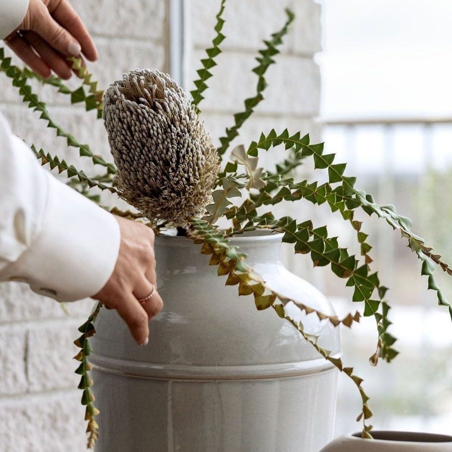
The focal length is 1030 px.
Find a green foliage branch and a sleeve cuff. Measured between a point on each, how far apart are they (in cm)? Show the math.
Green foliage branch: at (270, 297), depth ≈ 96.6 cm
Sleeve cuff: at (71, 247), depth ≈ 90.5 cm
Gap across the image ≈ 18.4 cm
Depth gap = 96.6 − 90.5 = 6.1 cm
Distance = √(gap across the image² + depth gap²) = √(18.4² + 6.1²) = 19.4 cm
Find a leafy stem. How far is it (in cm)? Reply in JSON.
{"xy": [86, 375], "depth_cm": 105.1}
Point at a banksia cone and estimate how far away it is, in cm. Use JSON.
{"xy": [159, 147], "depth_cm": 104.2}
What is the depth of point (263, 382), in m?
1.05
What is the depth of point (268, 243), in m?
1.12
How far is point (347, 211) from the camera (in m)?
1.09
